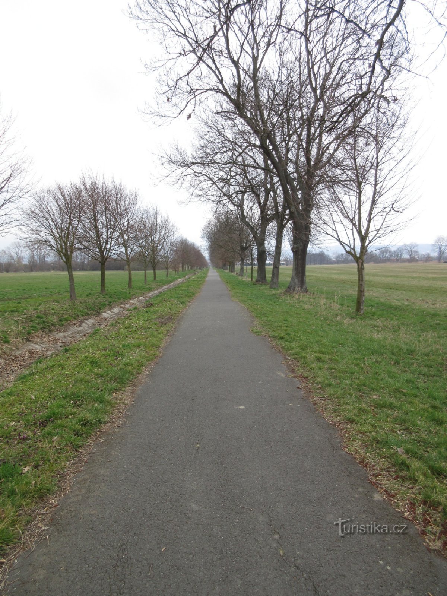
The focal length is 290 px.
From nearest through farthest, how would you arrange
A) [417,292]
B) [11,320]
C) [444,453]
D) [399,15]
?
[444,453], [399,15], [11,320], [417,292]

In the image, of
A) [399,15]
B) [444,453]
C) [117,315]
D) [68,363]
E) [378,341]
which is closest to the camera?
[444,453]

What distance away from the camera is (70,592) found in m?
1.82

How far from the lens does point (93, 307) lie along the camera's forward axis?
14.7m

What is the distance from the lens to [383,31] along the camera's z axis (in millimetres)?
3695

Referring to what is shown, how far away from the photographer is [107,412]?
420cm

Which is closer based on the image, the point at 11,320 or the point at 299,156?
the point at 11,320

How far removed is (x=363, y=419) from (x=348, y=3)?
5536mm

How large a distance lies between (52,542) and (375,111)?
8807 mm

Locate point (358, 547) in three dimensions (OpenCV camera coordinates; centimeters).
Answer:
(97, 179, 209)

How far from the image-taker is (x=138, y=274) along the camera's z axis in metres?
48.3

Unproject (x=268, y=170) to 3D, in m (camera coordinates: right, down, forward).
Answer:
(2.38, -6.74, 15.41)

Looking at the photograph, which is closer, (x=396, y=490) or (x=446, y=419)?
(x=396, y=490)

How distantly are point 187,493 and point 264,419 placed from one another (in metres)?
1.56

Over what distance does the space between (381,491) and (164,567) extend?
6.39 feet

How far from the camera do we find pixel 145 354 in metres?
6.74

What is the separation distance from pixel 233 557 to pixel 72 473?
187cm

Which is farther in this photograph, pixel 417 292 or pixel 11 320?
pixel 417 292

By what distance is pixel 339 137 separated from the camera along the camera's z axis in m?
5.99

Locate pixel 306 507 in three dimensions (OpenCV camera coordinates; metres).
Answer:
(0.69, 1.75, 2.43)

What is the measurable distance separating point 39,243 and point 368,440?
58.4ft

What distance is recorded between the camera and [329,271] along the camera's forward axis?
216ft

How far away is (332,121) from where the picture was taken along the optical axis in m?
4.93
